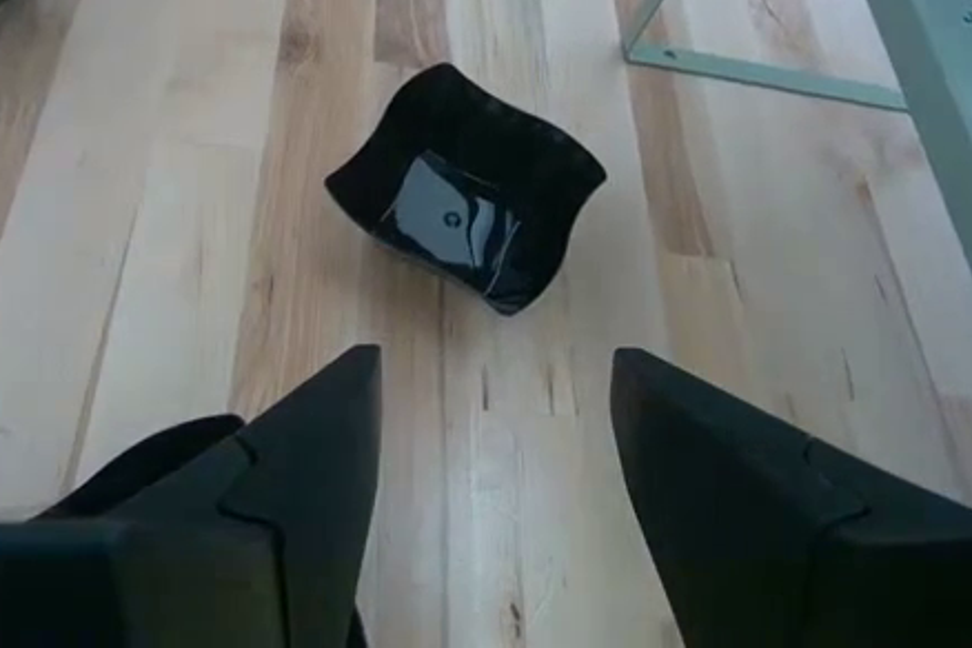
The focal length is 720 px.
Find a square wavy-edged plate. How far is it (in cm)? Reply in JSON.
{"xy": [471, 185], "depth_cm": 31.5}
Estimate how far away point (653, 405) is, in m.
0.09
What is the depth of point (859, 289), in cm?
33.8
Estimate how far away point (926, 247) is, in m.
0.36
